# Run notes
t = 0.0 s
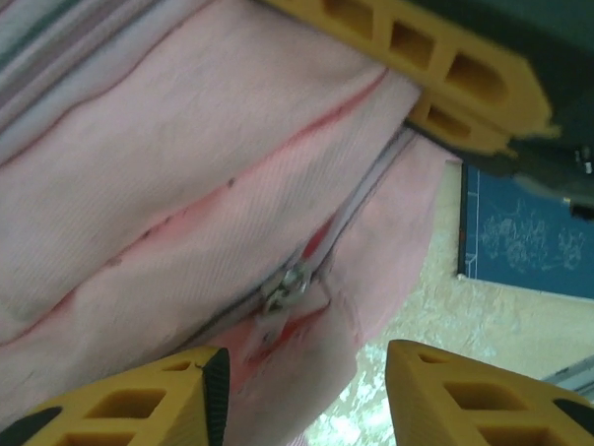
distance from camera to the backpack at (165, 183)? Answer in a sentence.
The camera is separated from the backpack at (165, 183) by 7.8 cm.
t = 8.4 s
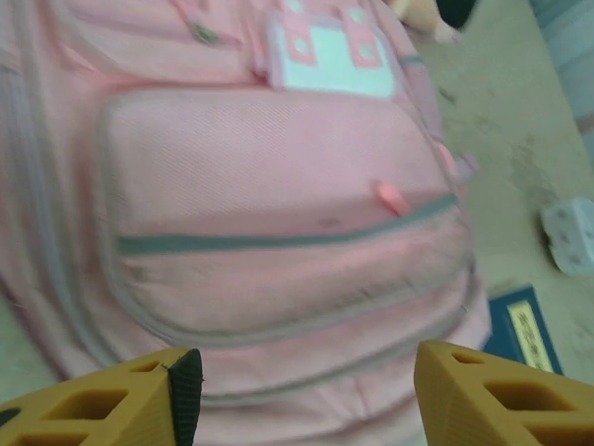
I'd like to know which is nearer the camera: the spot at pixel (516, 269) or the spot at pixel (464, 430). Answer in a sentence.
Of the spot at pixel (516, 269) and the spot at pixel (464, 430), the shallower in depth is the spot at pixel (464, 430).
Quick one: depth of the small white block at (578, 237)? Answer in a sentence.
The z-distance from the camera to the small white block at (578, 237) is 44.2 cm.
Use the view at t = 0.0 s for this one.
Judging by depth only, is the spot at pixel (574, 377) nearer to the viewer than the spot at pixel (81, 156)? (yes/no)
no
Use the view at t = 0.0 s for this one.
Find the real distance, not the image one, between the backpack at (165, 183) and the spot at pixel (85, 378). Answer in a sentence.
A straight line from the backpack at (165, 183) to the spot at pixel (85, 378) would be 4.8 cm long.
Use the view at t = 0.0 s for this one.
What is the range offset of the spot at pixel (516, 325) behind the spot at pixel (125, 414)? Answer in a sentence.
Relative to the camera, the spot at pixel (516, 325) is deeper than the spot at pixel (125, 414) by 22.2 cm.
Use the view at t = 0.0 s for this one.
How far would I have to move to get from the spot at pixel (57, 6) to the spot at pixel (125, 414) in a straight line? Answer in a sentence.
In the real scene, the spot at pixel (57, 6) and the spot at pixel (125, 414) are separated by 7.7 cm, point to point.
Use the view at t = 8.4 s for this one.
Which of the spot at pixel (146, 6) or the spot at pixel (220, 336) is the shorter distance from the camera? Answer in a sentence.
The spot at pixel (146, 6) and the spot at pixel (220, 336) differ in depth, and the closer of them is the spot at pixel (220, 336).
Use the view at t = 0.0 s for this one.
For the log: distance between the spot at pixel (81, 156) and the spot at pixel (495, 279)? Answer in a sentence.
Between the spot at pixel (81, 156) and the spot at pixel (495, 279), the distance is 30.0 cm.
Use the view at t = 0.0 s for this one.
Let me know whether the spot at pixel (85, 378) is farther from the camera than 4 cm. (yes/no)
yes
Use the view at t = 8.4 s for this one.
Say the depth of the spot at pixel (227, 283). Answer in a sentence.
From where the picture was taken, the spot at pixel (227, 283) is about 19.6 cm away.
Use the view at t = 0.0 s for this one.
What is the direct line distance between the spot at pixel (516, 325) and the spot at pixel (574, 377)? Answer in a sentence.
The estimated distance from the spot at pixel (574, 377) to the spot at pixel (516, 325) is 6.1 cm.
